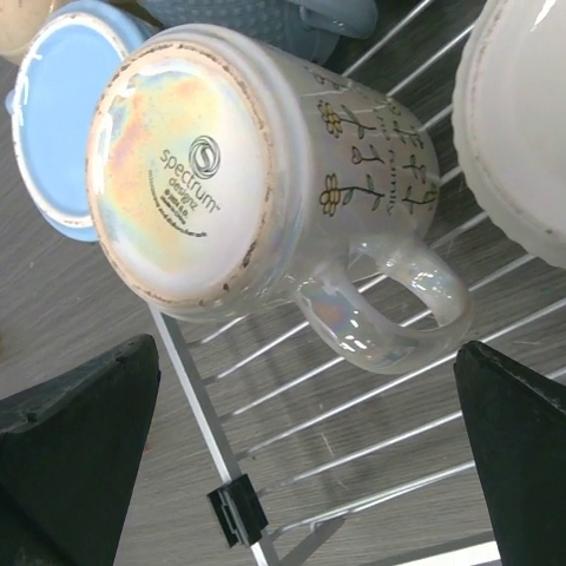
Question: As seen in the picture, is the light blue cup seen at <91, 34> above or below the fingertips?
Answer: Above.

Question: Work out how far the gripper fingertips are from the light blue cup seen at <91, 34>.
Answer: 0.162 meters.

